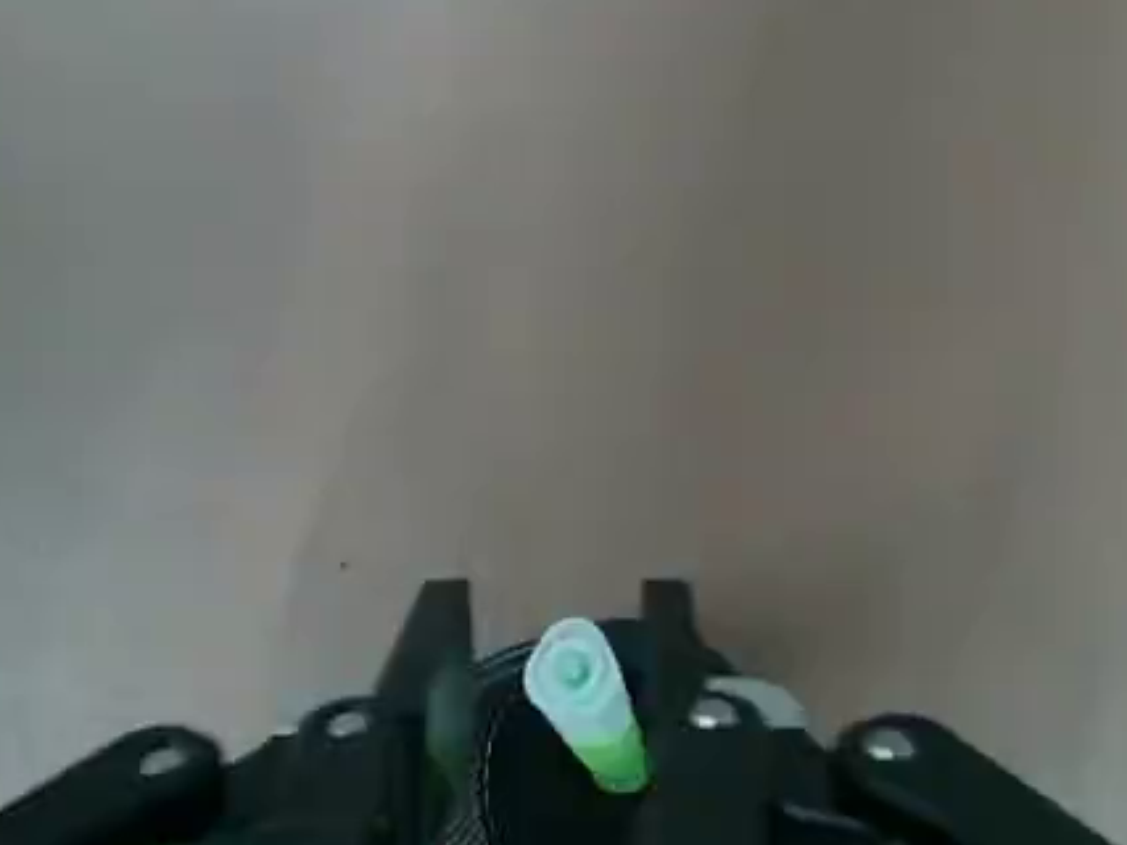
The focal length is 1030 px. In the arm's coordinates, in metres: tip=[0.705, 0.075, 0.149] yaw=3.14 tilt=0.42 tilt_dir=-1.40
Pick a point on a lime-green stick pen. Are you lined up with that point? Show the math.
Lime-green stick pen: at (587, 701)
Spot straight below the gripper: (562, 629)
Gap right in the image ≈ 0.004 m
Gap up in the image ≈ -0.010 m
Image right, in the arm's axes = (cos(yaw), sin(yaw)) = (cos(3.14), sin(3.14)) = (-1.000, 0.002)
Image up, in the arm's axes = (-sin(yaw), cos(yaw)) = (-0.002, -1.000)
Move = gap right × image right + gap up × image up = 0.004 × (-1.000, 0.002) + (-0.010) × (-0.002, -1.000) = (-0.004, 0.010) m
Goal = tip + move = (0.705, 0.075) + (-0.004, 0.010) = (0.701, 0.085) m
Distance to move = √((-0.004)² + 0.010²) = 0.011 m
Lined up (within 0.02 m)? 0.011 < 0.02, so yes
